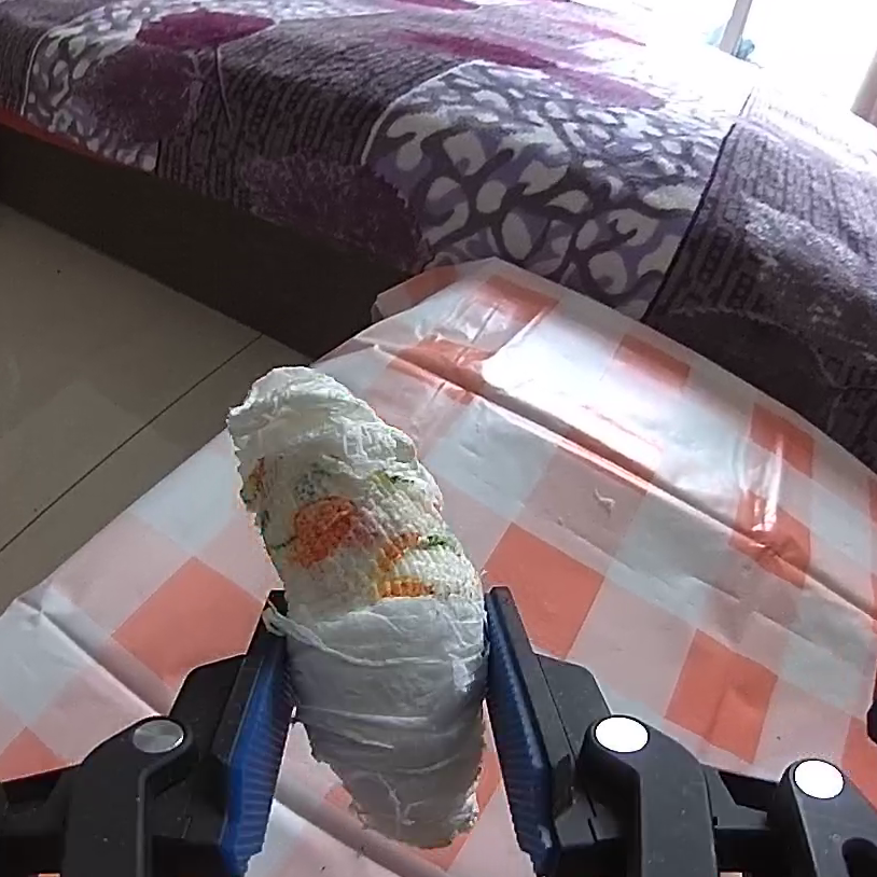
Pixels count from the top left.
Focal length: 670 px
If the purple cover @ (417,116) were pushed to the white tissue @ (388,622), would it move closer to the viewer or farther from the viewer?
closer

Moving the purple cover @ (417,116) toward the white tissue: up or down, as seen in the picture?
down

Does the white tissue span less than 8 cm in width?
yes

